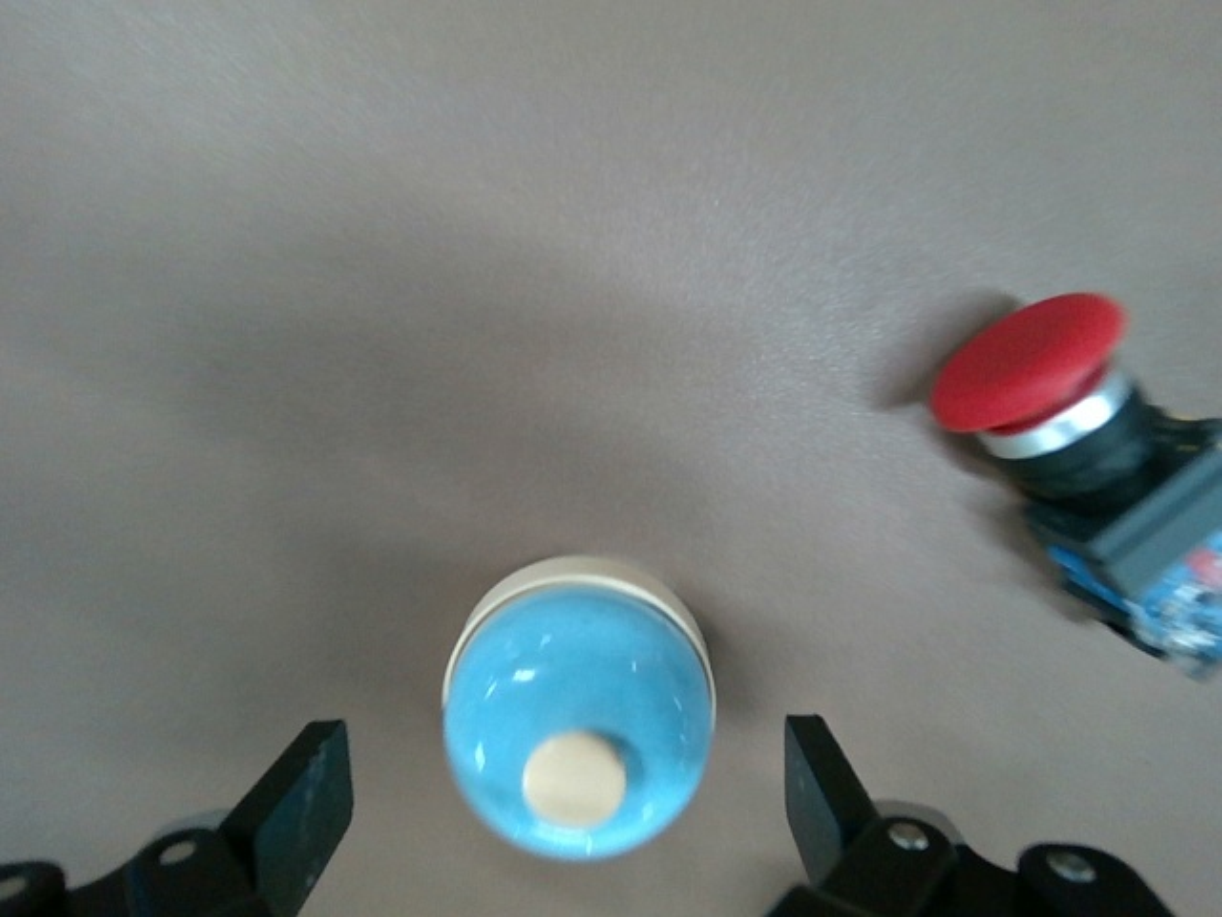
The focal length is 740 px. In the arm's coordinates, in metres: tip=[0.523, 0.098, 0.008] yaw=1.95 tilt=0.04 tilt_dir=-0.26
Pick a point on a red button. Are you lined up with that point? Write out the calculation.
Red button: at (1032, 365)
Where the gripper would land: (566, 730)
Gap right in the picture: about 0.092 m
Gap up in the picture: about 0.080 m
Picture right, in the arm's axes = (cos(yaw), sin(yaw)) = (cos(1.95), sin(1.95)) = (-0.370, 0.929)
Picture up, in the arm's axes = (-sin(yaw), cos(yaw)) = (-0.929, -0.370)
Move = gap right * picture right + gap up * picture up = 0.092 * (-0.370, 0.929) + 0.080 * (-0.929, -0.370) = (-0.108, 0.056) m
New position = tip + move = (0.523, 0.098) + (-0.108, 0.056) = (0.415, 0.154) m
Length of the move = sqrt((-0.108)^2 + 0.056^2) = 0.122 m
Lined up (within 0.02 m)? 0.122 >= 0.02, so no
